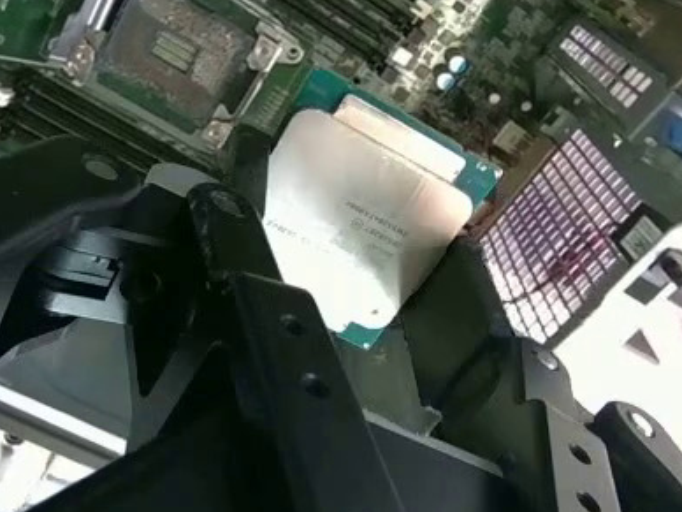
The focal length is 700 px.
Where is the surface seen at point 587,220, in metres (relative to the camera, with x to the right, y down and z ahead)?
(0.092, -0.013, 0.264)

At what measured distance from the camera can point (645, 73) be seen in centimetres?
24.2

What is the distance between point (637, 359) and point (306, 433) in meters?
0.417

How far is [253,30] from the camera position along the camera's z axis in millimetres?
316

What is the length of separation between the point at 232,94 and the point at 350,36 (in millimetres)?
62

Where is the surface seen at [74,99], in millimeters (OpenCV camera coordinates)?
(-129, -76, 328)

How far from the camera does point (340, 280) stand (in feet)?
0.496

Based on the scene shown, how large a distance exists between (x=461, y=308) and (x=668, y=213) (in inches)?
4.46

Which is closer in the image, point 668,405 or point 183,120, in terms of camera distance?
point 183,120

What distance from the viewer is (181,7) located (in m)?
0.309

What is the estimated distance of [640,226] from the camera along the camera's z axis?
218 millimetres

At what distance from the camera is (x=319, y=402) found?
76mm

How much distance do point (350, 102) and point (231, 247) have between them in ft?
0.155

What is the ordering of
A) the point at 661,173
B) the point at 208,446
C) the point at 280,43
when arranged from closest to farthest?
the point at 208,446 → the point at 661,173 → the point at 280,43

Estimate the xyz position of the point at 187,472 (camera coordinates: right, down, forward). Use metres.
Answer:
(-0.016, 0.022, 0.070)

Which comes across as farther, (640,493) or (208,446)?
(640,493)

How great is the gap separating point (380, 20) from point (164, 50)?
101 mm

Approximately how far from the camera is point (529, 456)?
0.308 feet

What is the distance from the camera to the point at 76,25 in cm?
30.5

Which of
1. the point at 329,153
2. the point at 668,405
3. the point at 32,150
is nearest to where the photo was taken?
the point at 32,150

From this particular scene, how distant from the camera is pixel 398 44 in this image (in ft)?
1.004

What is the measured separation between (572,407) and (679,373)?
1.249 ft

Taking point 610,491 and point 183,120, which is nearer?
point 610,491
